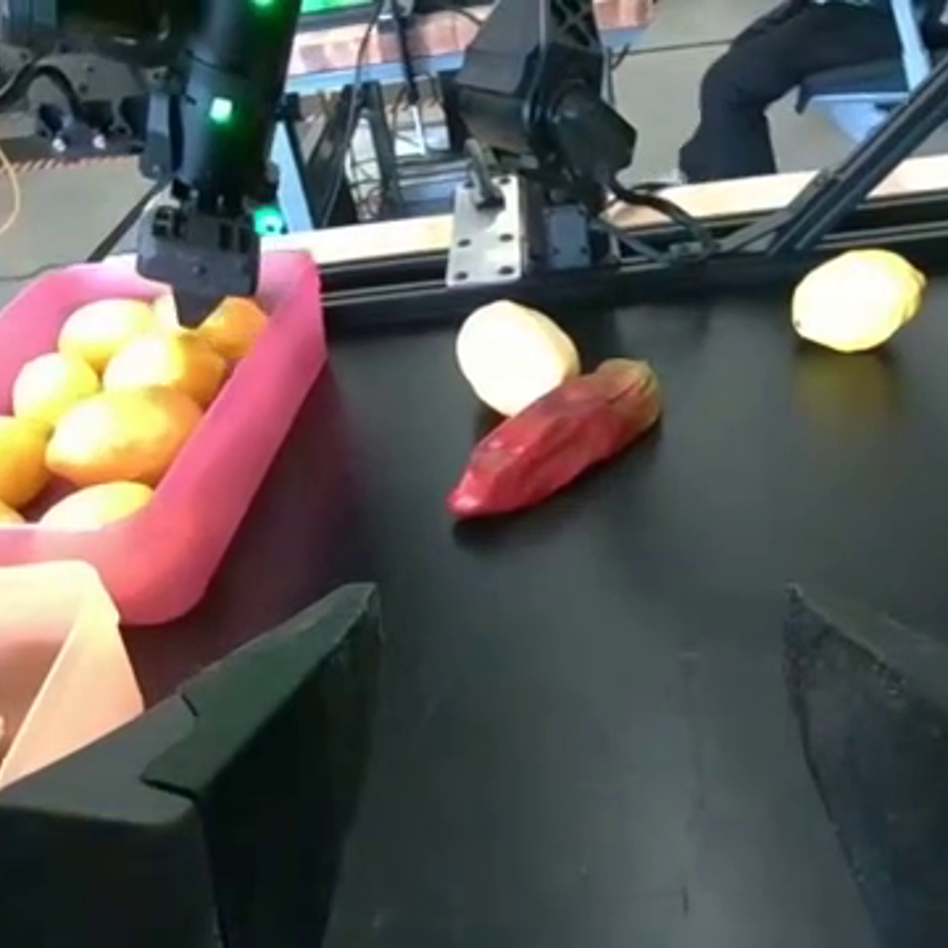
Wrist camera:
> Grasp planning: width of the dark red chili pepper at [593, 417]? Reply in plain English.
Width-wise, the dark red chili pepper at [593, 417] comes in at 4.0cm.
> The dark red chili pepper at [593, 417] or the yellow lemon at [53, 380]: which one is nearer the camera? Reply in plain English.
In this photo, of the dark red chili pepper at [593, 417] and the yellow lemon at [53, 380], the one closer to the camera is the dark red chili pepper.
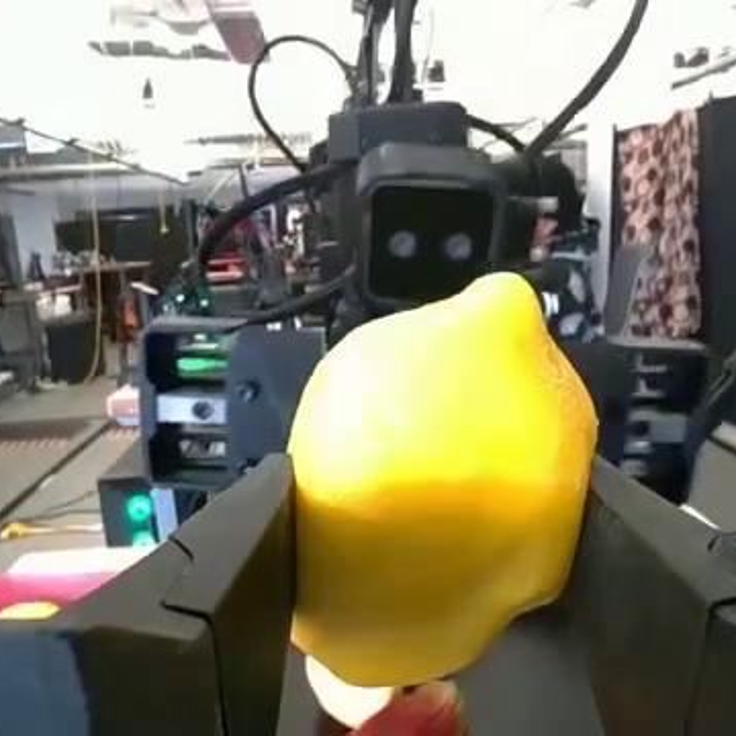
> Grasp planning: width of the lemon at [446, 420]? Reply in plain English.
Width-wise, the lemon at [446, 420] comes in at 4.1cm.
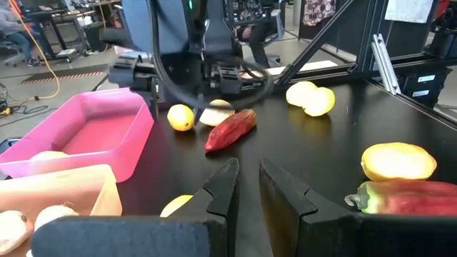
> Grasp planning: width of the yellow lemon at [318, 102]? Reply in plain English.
Width-wise, the yellow lemon at [318, 102] comes in at 6.3cm.
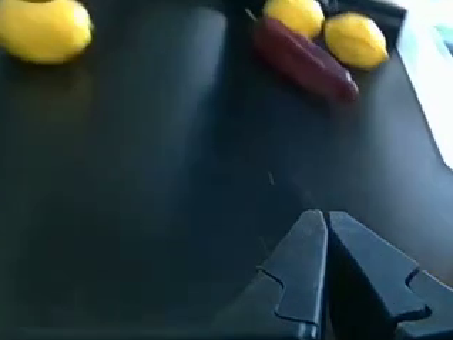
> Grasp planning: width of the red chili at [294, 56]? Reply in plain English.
Width-wise, the red chili at [294, 56] comes in at 4.2cm.
